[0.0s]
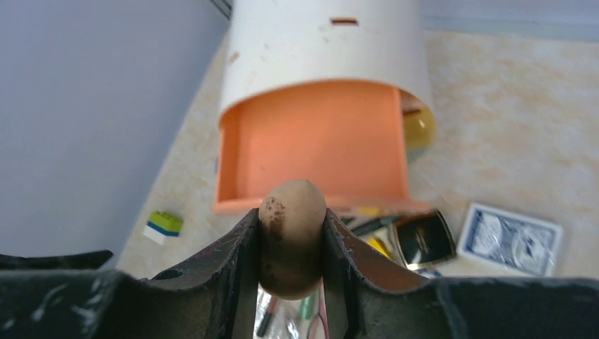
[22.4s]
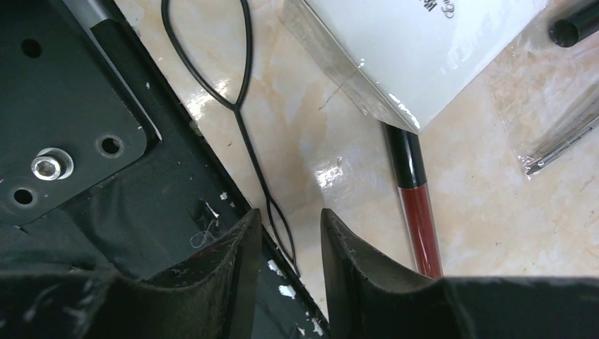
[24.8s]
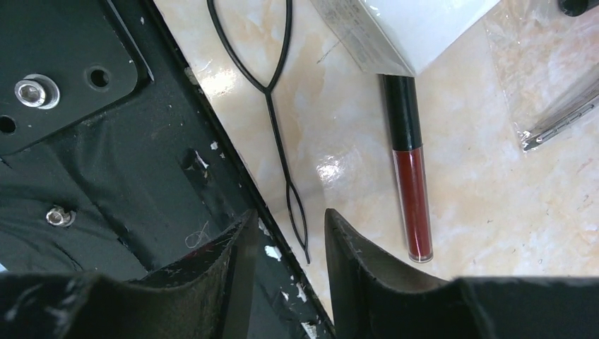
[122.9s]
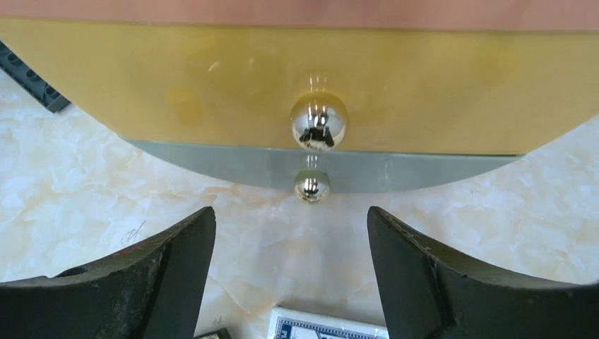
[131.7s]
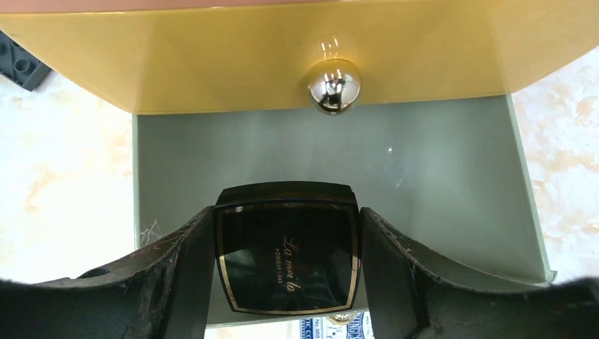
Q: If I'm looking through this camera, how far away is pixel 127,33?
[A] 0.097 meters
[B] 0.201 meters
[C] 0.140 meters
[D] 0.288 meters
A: [A] 0.097 meters
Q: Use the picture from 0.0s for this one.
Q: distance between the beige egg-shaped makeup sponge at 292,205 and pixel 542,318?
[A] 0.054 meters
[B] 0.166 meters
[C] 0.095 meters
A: [C] 0.095 meters
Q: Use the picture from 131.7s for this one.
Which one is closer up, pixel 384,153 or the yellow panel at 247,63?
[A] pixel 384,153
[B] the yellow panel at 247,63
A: [B] the yellow panel at 247,63
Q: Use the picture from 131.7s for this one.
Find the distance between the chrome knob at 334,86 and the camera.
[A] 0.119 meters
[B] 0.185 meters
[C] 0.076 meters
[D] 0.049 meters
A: [A] 0.119 meters
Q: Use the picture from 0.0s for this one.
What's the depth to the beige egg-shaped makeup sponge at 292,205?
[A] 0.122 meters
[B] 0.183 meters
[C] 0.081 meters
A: [A] 0.122 meters
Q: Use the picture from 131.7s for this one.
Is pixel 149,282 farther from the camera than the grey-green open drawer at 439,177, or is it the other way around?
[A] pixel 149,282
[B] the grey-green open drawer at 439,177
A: [B] the grey-green open drawer at 439,177
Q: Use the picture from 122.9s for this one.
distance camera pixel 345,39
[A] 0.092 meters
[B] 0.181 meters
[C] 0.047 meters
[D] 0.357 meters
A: [A] 0.092 meters
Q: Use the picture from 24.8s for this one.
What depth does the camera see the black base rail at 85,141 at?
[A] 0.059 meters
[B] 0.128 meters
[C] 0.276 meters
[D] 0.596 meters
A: [B] 0.128 meters
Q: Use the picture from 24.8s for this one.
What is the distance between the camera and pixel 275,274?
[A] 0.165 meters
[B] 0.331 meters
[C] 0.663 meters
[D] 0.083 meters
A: [A] 0.165 meters
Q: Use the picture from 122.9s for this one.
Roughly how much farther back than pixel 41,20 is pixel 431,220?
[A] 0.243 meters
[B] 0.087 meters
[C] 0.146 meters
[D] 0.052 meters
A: [C] 0.146 meters
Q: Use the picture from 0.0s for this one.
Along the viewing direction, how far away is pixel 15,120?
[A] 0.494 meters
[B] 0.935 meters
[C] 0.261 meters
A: [A] 0.494 meters
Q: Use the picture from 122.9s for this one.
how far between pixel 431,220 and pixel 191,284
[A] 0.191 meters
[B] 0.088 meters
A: [A] 0.191 meters
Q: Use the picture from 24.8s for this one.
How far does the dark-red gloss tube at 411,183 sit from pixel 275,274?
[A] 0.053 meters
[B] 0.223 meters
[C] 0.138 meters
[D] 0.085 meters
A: [D] 0.085 meters
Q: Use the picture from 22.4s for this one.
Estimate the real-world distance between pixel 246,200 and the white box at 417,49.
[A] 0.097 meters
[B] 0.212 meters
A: [A] 0.097 meters
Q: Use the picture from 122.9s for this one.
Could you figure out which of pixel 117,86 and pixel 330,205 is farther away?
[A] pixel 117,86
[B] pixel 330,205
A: [B] pixel 330,205
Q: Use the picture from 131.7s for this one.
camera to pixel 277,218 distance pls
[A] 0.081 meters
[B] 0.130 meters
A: [B] 0.130 meters
